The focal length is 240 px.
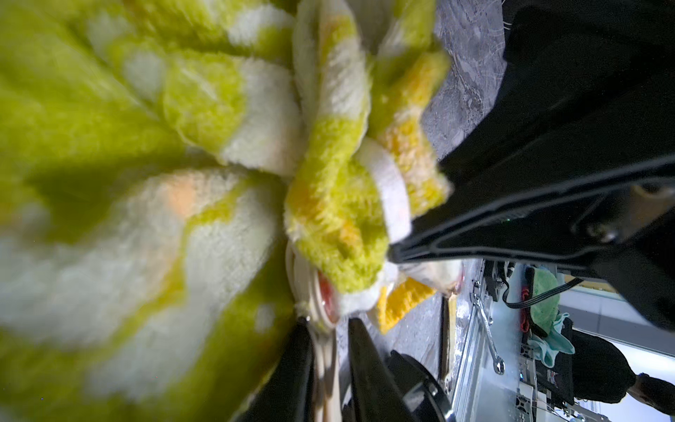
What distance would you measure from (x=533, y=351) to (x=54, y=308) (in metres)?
0.928

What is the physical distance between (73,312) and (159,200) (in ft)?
0.088

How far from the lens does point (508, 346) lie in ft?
1.525

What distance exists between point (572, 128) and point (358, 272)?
0.067 meters

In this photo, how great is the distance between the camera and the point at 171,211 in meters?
0.061

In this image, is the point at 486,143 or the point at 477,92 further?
the point at 477,92

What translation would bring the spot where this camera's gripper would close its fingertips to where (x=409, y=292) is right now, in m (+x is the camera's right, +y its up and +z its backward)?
(0.038, 0.007, -0.022)

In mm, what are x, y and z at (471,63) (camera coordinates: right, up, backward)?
(161, 147, -272)

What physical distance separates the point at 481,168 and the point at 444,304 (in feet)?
0.596

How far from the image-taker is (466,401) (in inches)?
10.34

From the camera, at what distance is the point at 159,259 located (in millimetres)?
60

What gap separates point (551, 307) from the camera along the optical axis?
2.136 feet

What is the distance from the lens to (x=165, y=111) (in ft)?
0.168

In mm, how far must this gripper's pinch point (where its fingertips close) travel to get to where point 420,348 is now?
121

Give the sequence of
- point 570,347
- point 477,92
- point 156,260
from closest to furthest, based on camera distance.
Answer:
point 156,260 → point 477,92 → point 570,347

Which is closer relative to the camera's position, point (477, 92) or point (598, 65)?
point (598, 65)

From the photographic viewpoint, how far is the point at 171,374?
64 millimetres

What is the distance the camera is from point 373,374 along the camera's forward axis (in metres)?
0.065

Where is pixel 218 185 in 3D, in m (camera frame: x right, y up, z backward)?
(-0.033, 0.004, -0.068)

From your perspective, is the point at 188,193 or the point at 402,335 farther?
the point at 402,335

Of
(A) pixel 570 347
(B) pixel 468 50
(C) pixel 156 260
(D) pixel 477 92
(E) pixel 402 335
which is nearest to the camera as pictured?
(C) pixel 156 260

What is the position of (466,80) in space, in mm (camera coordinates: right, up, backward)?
(146, 121, -256)

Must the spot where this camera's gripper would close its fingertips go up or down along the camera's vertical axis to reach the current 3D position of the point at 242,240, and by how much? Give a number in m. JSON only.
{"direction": "up", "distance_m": 0.038}

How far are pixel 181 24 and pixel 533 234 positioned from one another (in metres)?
0.127

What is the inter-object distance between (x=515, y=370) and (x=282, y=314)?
27.93 inches

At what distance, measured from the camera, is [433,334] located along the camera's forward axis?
0.197 m

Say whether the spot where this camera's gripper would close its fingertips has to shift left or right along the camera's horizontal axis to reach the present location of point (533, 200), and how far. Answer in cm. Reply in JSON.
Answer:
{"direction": "right", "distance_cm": 5.5}
